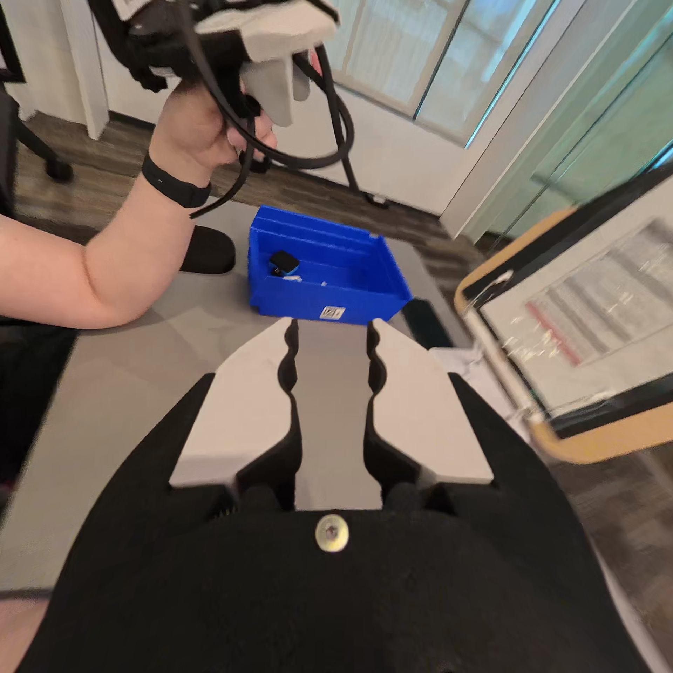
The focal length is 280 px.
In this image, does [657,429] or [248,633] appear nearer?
[248,633]

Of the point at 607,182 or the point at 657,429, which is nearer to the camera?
the point at 657,429

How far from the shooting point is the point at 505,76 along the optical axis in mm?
2609

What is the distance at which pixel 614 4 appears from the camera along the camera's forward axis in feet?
6.863

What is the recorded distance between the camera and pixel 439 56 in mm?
2385

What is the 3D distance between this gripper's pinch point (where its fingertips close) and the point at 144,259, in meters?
0.315

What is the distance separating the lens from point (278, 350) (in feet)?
0.344

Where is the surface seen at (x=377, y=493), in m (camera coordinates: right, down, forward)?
(0.056, 0.216, 0.390)

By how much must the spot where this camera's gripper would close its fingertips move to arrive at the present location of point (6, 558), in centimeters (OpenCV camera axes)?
(-27.6, 19.3, 9.2)

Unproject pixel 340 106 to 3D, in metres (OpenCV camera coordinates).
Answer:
(0.003, -0.165, 0.203)

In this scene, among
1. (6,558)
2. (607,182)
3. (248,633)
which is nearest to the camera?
(248,633)

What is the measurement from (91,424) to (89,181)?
6.606ft

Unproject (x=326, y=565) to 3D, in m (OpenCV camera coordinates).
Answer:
(-0.002, 0.038, 0.046)

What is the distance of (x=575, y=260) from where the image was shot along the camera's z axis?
1.383 ft

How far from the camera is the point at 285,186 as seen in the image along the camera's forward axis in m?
2.533

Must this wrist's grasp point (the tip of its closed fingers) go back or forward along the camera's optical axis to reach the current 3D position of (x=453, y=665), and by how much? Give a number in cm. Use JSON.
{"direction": "back", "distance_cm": 10.8}

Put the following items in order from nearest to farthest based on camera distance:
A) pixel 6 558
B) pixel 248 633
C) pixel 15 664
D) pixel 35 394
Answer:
pixel 248 633
pixel 15 664
pixel 6 558
pixel 35 394

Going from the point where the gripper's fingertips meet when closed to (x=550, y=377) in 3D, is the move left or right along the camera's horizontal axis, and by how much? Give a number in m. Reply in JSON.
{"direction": "right", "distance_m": 0.309}

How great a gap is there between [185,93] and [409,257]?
0.743 m

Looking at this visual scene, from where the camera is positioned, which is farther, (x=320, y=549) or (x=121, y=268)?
(x=121, y=268)

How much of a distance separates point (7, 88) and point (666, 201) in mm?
2968

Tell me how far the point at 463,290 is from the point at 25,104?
2.869 m

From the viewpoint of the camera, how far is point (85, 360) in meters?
0.357

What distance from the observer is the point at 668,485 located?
187.1 cm

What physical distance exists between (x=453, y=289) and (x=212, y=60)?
2582mm

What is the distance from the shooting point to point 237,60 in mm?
178

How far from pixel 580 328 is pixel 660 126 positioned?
5.217m
